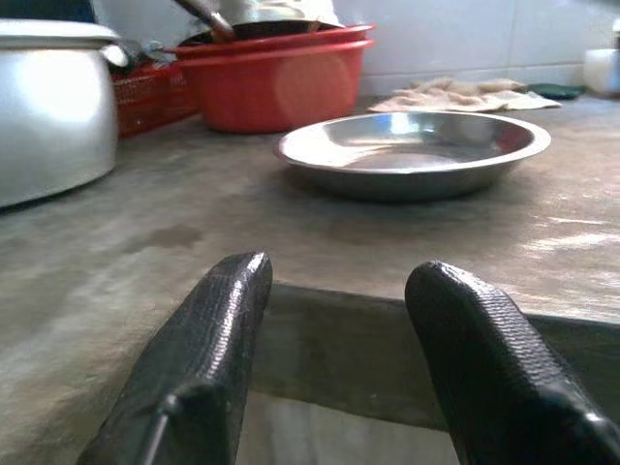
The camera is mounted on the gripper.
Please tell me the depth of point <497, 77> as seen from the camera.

The depth is 61.9 cm.

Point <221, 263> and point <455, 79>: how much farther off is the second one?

About 54.6 cm.

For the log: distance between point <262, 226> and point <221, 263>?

Just about 14.8 cm.

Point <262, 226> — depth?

23.9 cm or so.

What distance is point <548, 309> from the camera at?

The depth is 14.6 cm.

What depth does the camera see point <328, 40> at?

43.0 cm, roughly.

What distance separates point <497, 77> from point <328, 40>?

Roughly 33.5 cm in a straight line.

